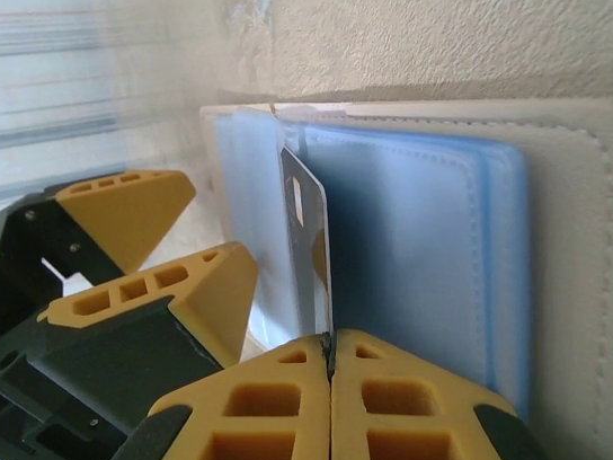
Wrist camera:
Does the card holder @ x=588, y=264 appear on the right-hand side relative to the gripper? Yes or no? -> yes
